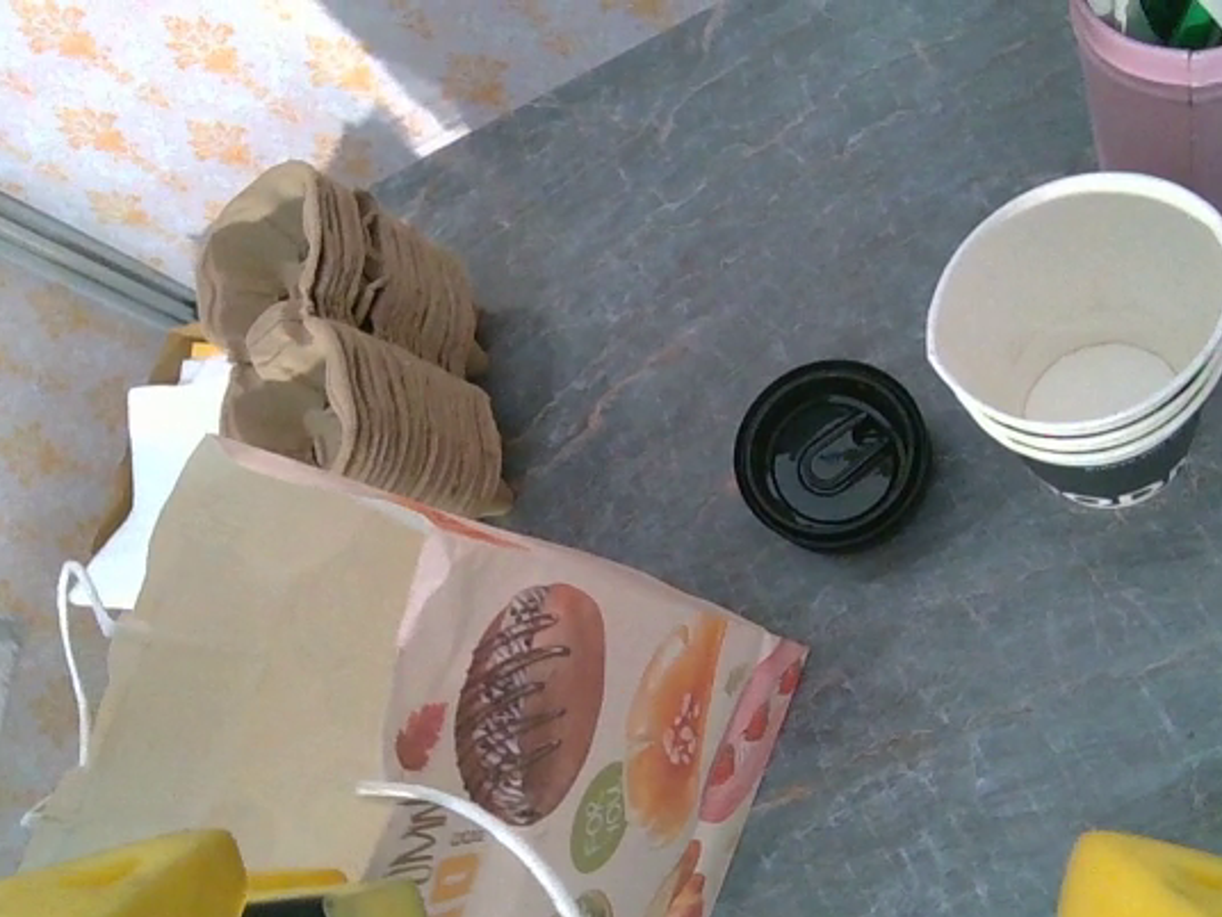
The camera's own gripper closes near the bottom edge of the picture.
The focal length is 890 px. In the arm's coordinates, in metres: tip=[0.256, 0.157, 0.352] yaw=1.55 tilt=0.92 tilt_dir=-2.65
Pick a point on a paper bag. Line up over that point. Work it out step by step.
Paper bag: at (327, 637)
Where the gripper would land: (1097, 835)
Gap right in the image ≈ -0.154 m
Gap up in the image ≈ 0.055 m
Image right, in the arm's axes = (cos(yaw), sin(yaw)) = (cos(1.55), sin(1.55)) = (0.021, 1.000)
Image up, in the arm's axes = (-sin(yaw), cos(yaw)) = (-1.000, 0.021)
Move = gap right · image right + gap up · image up = -0.154 · (0.021, 1.000) + 0.055 · (-1.000, 0.021) = (-0.058, -0.153) m
Target = tip + move = (0.256, 0.157) + (-0.058, -0.153) = (0.198, 0.004) m
Length of the move = √((-0.058)² + (-0.153)²) = 0.164 m
Lined up before moving (within 0.02 m)? 0.164 ≥ 0.02, so no
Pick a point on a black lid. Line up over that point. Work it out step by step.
Black lid: at (833, 445)
Where the gripper would land: (1097, 835)
Gap right in the image ≈ -0.088 m
Gap up in the image ≈ 0.181 m
Image right, in the arm's axes = (cos(yaw), sin(yaw)) = (cos(1.55), sin(1.55)) = (0.021, 1.000)
Image up, in the arm's axes = (-sin(yaw), cos(yaw)) = (-1.000, 0.021)
Move = gap right · image right + gap up · image up = -0.088 · (0.021, 1.000) + 0.181 · (-1.000, 0.021) = (-0.183, -0.084) m
Target = tip + move = (0.256, 0.157) + (-0.183, -0.084) = (0.073, 0.073) m
Length of the move = √((-0.183)² + (-0.084)²) = 0.201 m
Lined up before moving (within 0.02 m)? 0.201 ≥ 0.02, so no
